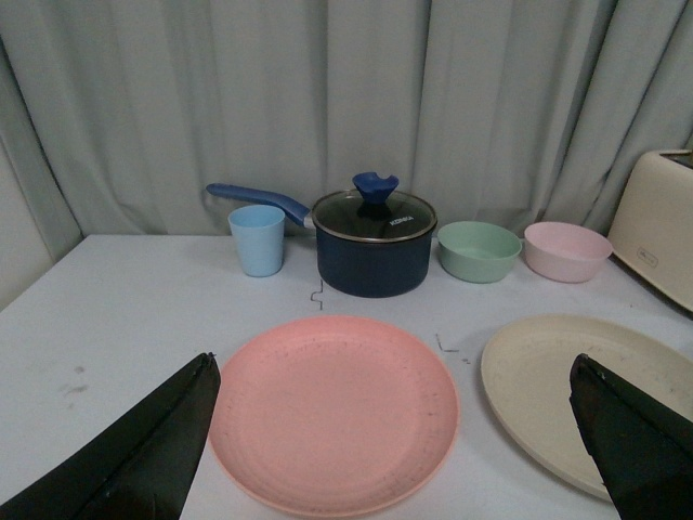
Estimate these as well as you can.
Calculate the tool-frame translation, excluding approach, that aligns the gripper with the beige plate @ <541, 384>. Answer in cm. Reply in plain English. To line the gripper up with the beige plate @ <541, 384> in its own frame, it should move 19.0 cm right and 25.2 cm down.
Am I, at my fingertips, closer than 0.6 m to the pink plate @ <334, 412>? yes
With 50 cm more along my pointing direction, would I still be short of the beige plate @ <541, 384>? no
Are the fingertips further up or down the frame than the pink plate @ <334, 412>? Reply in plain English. In the frame, the fingertips appear further up.
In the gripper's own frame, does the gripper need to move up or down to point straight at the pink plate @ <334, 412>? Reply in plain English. In the end effector's frame, pointing straight at the pink plate @ <334, 412> requires the gripper to move down.
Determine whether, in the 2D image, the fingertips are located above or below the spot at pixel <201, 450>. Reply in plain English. The fingertips appear above the spot at pixel <201, 450> in the 2D image.
